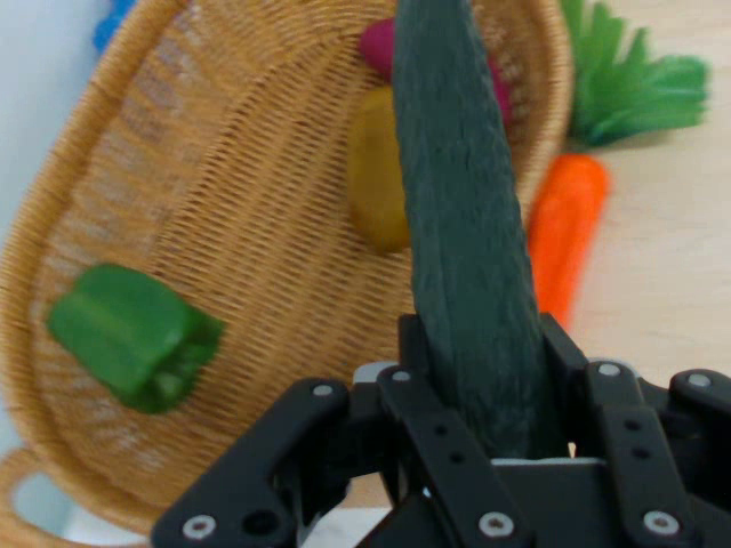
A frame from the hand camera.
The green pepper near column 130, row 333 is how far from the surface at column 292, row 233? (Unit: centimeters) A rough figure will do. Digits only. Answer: 12
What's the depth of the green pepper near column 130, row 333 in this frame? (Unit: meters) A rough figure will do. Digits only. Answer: 0.36
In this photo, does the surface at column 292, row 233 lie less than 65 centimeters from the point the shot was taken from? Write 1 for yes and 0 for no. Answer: 1
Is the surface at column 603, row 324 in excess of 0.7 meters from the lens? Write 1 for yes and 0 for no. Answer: 0
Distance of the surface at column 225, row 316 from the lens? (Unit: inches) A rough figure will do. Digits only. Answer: 16
